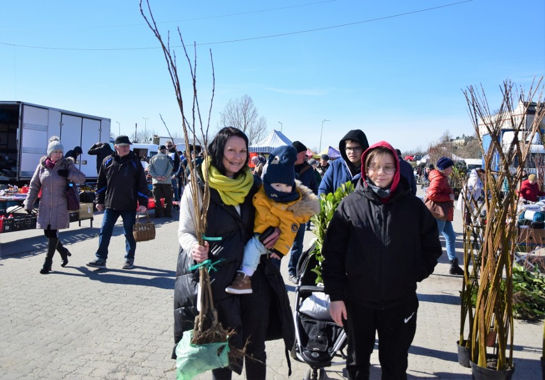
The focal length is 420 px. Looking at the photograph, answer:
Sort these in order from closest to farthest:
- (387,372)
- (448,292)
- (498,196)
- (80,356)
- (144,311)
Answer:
(387,372), (498,196), (80,356), (144,311), (448,292)

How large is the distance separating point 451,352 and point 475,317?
1.03 m

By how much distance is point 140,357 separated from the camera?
12.8 ft

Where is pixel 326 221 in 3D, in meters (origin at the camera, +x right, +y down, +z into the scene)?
(0.45, 0.26, 3.56)

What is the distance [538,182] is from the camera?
453 inches

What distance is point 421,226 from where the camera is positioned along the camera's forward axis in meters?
2.73

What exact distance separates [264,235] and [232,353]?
73cm

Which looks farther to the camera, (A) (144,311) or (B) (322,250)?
(A) (144,311)

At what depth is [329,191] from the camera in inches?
188

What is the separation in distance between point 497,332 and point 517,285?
94.8 inches

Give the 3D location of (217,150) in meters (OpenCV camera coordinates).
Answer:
(-0.35, -0.25, 2.71)

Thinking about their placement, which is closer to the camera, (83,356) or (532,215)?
(83,356)

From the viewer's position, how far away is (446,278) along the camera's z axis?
23.2 ft

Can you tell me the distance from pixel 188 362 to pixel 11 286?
185 inches

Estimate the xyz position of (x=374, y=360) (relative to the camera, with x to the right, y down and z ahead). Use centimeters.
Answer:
(97, 162, 402)

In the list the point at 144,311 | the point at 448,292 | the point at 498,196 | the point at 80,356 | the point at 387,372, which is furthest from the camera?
the point at 448,292

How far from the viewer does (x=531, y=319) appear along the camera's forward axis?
203 inches

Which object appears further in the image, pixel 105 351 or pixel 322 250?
pixel 105 351

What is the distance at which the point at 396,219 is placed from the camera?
265 cm

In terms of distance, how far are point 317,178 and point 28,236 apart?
8.04 meters

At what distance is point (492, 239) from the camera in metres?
3.22

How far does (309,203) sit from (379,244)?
51 centimetres

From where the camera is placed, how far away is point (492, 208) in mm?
3254
